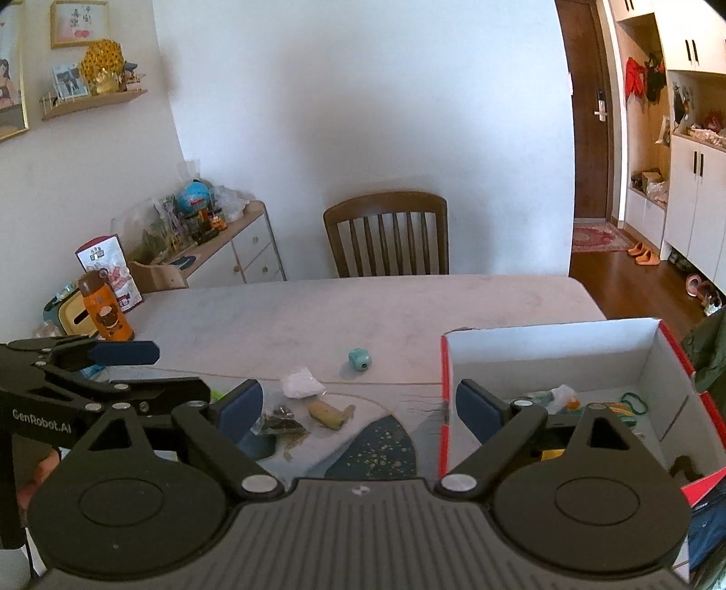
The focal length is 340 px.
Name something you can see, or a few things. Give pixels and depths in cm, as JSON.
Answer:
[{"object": "pale marble-look table", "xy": [409, 313], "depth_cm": 58.2}, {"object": "brown wooden slatted chair", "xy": [388, 236], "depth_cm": 127.8}, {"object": "crumpled white tissue", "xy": [300, 384], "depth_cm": 45.3}, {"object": "dark crinkled wrapper", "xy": [279, 425], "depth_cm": 38.7}]

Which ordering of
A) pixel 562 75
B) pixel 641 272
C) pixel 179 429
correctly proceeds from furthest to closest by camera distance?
pixel 641 272 > pixel 562 75 > pixel 179 429

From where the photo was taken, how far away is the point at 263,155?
126.2 cm

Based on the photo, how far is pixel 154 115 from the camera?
1.076 meters

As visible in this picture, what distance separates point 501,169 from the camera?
3.699 ft

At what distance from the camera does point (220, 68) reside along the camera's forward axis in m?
1.061

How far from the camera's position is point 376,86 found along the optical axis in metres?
1.048

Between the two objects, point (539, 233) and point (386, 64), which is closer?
point (386, 64)

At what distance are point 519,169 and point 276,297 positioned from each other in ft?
3.290

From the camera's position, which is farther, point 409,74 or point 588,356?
point 409,74

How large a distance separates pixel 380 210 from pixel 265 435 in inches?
37.69

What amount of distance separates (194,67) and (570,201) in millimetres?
1655

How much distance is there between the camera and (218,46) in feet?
3.294

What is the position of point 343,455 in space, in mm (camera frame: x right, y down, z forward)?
(-19, 176, 365)

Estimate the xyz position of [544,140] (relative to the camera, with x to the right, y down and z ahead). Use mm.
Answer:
(685, -603, 1023)

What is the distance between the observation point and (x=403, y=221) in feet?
4.063

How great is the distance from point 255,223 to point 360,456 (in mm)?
1140

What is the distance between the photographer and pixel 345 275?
1.338 m
